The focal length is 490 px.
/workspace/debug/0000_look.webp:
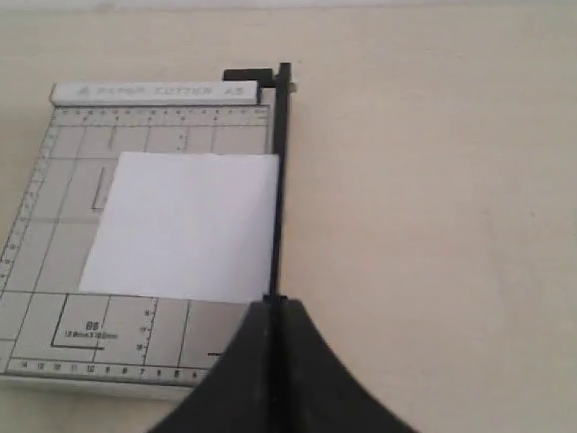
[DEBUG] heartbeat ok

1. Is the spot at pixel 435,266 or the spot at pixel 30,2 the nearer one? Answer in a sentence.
When the spot at pixel 435,266 and the spot at pixel 30,2 are compared by distance to the camera, the closer is the spot at pixel 435,266.
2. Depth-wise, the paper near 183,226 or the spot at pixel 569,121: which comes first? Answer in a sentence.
Out of the paper near 183,226 and the spot at pixel 569,121, closest to the camera is the paper near 183,226.
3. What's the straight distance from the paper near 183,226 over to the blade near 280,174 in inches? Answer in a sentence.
Between the paper near 183,226 and the blade near 280,174, the distance is 2.9 inches.
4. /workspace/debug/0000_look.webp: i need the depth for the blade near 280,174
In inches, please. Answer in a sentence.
From the lens, the blade near 280,174 is about 13.3 inches away.
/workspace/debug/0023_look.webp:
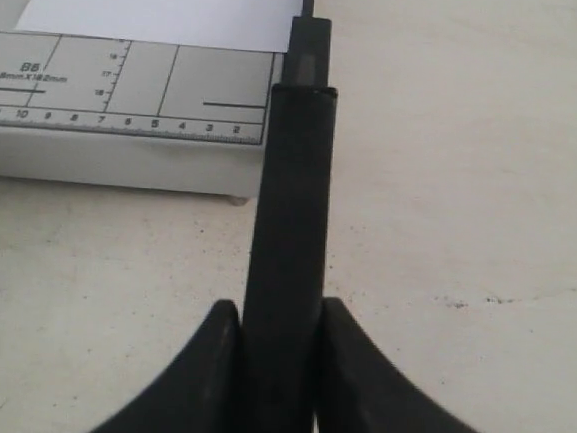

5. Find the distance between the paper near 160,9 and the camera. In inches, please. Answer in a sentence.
By my estimate, the paper near 160,9 is 8.4 inches from the camera.
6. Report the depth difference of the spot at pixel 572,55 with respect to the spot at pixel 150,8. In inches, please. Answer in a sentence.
The spot at pixel 572,55 is farther from the camera than the spot at pixel 150,8 by 1.4 inches.
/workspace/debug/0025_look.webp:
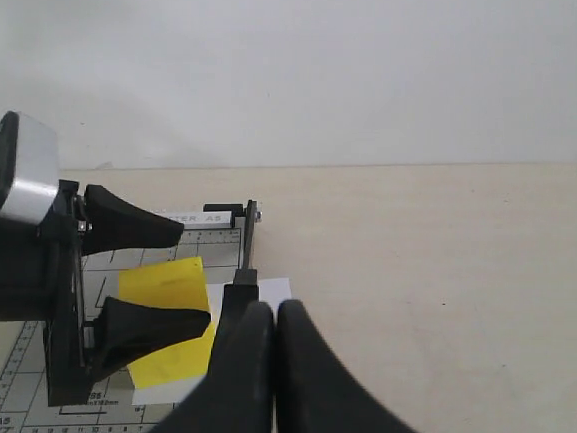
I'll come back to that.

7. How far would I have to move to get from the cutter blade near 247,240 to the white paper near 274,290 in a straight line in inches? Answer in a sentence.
A string stretched from the cutter blade near 247,240 to the white paper near 274,290 would measure 2.1 inches.
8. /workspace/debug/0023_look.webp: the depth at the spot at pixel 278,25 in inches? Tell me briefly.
The depth of the spot at pixel 278,25 is 8.1 inches.
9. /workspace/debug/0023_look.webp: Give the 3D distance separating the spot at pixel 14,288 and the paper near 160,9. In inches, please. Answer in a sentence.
The 3D distance between the spot at pixel 14,288 and the paper near 160,9 comes to 5.1 inches.
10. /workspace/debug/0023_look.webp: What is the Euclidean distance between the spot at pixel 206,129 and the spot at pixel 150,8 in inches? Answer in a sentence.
In the real scene, the spot at pixel 206,129 and the spot at pixel 150,8 are separated by 3.0 inches, point to point.
